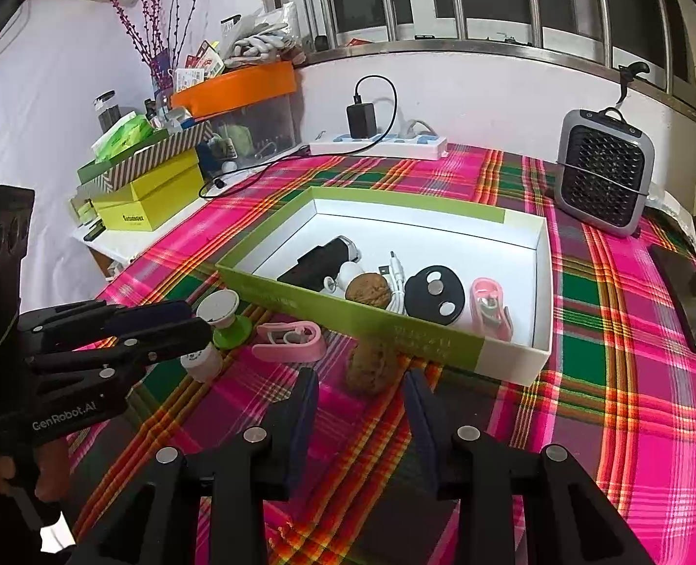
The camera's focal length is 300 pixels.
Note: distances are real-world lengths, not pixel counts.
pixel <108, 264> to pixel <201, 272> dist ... 850mm.
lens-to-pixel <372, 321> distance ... 173mm.
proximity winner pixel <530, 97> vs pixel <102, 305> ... Pixel <102, 305>.
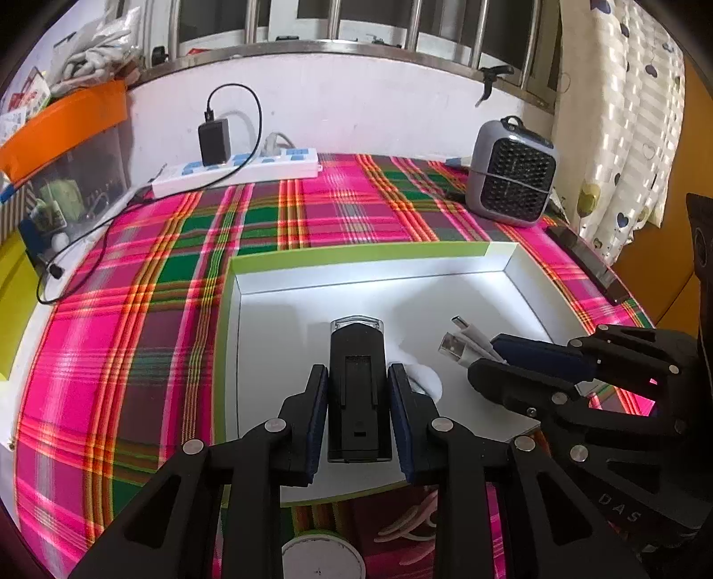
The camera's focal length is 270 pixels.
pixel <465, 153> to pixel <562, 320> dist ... 456mm.
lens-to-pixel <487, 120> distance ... 433mm.
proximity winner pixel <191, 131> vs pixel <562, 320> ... Pixel <562, 320>.
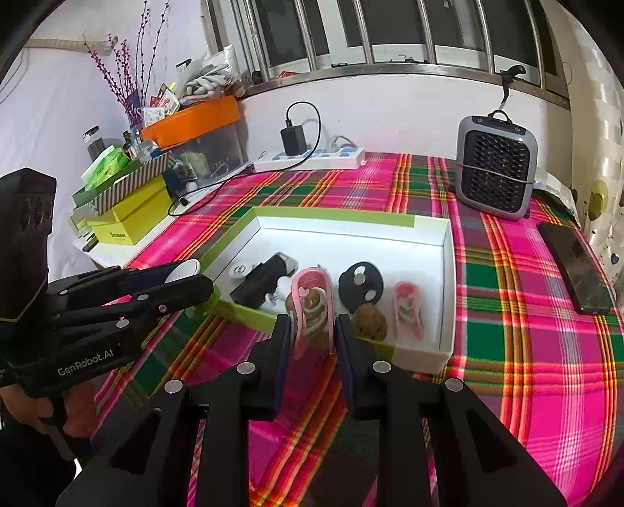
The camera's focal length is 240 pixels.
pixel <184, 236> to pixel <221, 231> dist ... 82mm.
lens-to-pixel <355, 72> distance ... 408mm.
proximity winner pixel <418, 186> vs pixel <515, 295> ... Pixel <515, 295>.
